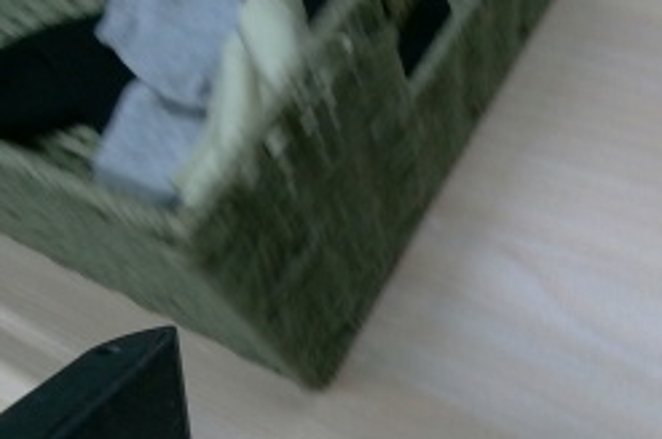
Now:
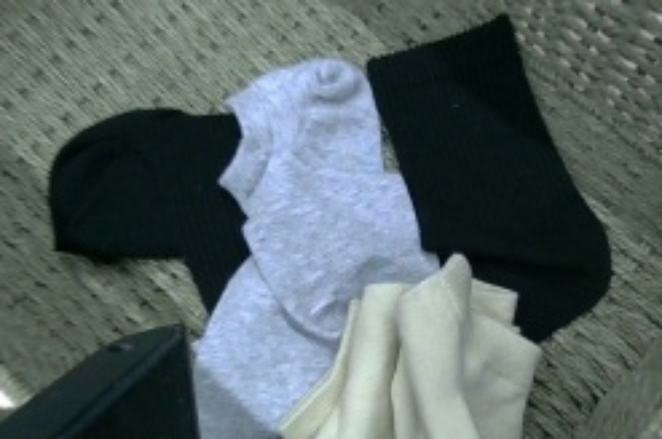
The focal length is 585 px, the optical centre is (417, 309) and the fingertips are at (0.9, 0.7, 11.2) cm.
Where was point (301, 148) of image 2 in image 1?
[163, 0]
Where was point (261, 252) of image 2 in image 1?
[138, 65]
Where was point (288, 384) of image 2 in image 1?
[176, 155]
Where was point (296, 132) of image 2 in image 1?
out of view
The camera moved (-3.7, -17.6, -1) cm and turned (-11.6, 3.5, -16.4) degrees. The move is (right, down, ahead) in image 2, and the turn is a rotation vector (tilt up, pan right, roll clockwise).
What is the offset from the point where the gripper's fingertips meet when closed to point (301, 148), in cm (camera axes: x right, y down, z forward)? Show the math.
Match in image 1: (163, 0)
Lens distortion: small
Without the rotation = (163, 0) rotated by (11.6, -3.5, 16.4) degrees = (211, -264)
Parallax in y = -264 - 148 = -412 px
Pixels from centre = -264 - 309 = -573 px
Depth = (focal length × move down - pixels from centre × move ahead) / parallax = (585 × (-17.6) - (-573) × (-1)) / (-412) = (-10296 - 573) / (-412) = -10869 / (-412) = 26.4 cm
Right of the camera = (x - centre x) × depth / focal length = (301 - 417) × 26.4 / 585 = -5.2 cm
Down from the camera = (y - centre y) × depth / focal length = (148 - 309) × 26.4 / 585 = -7.3 cm
Offset = (right, down, depth) - fingertips = (-5.2, -7.3, 26.4) - (0.9, 0.7, 11.2) = (-6.1, -8.0, 15.2) cm
Between the fingers? no
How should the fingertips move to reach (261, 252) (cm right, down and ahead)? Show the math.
Match in image 1: (138, 65)
Lens distortion: small
Without the rotation = (138, 65) rotated by (11.6, -3.5, 16.4) degrees = (165, -189)
Parallax in y = -189 - 252 = -441 px
Pixels from centre = -189 - 309 = -498 px
Depth = (focal length × move down - pixels from centre × move ahead) / parallax = (585 × (-17.6) - (-498) × (-1)) / (-441) = (-10296 - 498) / (-441) = -10794 / (-441) = 24.5 cm
Right of the camera = (x - centre x) × depth / focal length = (261 - 417) × 24.5 / 585 = -6.5 cm
Down from the camera = (y - centre y) × depth / focal length = (252 - 309) × 24.5 / 585 = -2.4 cm
Offset = (right, down, depth) - fingertips = (-6.5, -2.4, 24.5) - (0.9, 0.7, 11.2) = (-7.4, -3.1, 13.3) cm
Between the fingers? no
